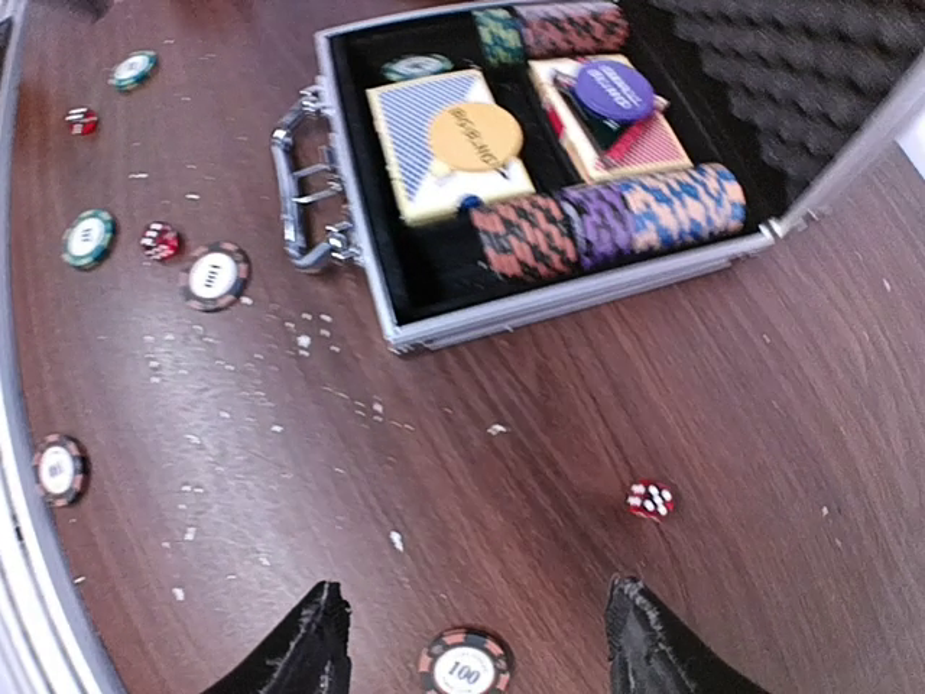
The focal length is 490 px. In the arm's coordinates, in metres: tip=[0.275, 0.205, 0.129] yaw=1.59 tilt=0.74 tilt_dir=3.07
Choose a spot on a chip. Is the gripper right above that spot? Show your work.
Chip: at (213, 282)
Where the gripper would land: (456, 553)
Gap right in the picture ~ -0.128 m
Gap up in the picture ~ 0.129 m
Picture right, in the arm's axes = (cos(yaw), sin(yaw)) = (cos(1.59), sin(1.59)) = (-0.019, 1.000)
Picture up, in the arm's axes = (-sin(yaw), cos(yaw)) = (-1.000, -0.019)
Move = gap right * picture right + gap up * picture up = -0.128 * (-0.019, 1.000) + 0.129 * (-1.000, -0.019) = (-0.127, -0.130) m
Target = tip + move = (0.275, 0.205) + (-0.127, -0.130) = (0.148, 0.075) m
Length of the move = sqrt((-0.127)**2 + (-0.130)**2) = 0.182 m
Lined up (within 0.02 m)? 0.182 >= 0.02, so no
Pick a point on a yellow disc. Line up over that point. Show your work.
Yellow disc: at (473, 136)
Where the gripper would land: (456, 553)
Gap right in the picture ~ 0.009 m
Gap up in the picture ~ 0.195 m
Picture right, in the arm's axes = (cos(yaw), sin(yaw)) = (cos(1.59), sin(1.59)) = (-0.019, 1.000)
Picture up, in the arm's axes = (-sin(yaw), cos(yaw)) = (-1.000, -0.019)
Move = gap right * picture right + gap up * picture up = 0.009 * (-0.019, 1.000) + 0.195 * (-1.000, -0.019) = (-0.195, 0.005) m
Target = tip + move = (0.275, 0.205) + (-0.195, 0.005) = (0.080, 0.210) m
Length of the move = sqrt((-0.195)**2 + 0.005**2) = 0.195 m
Lined up already (within 0.02 m)? 0.195 >= 0.02, so no
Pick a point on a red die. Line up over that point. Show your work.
Red die: at (651, 499)
Where the gripper would land: (456, 553)
Gap right in the picture ~ 0.087 m
Gap up in the picture ~ 0.019 m
Picture right, in the arm's axes = (cos(yaw), sin(yaw)) = (cos(1.59), sin(1.59)) = (-0.019, 1.000)
Picture up, in the arm's axes = (-sin(yaw), cos(yaw)) = (-1.000, -0.019)
Move = gap right * picture right + gap up * picture up = 0.087 * (-0.019, 1.000) + 0.019 * (-1.000, -0.019) = (-0.021, 0.087) m
Target = tip + move = (0.275, 0.205) + (-0.021, 0.087) = (0.254, 0.292) m
Length of the move = sqrt((-0.021)**2 + 0.087**2) = 0.089 m
Lined up already (within 0.02 m)? 0.089 >= 0.02, so no
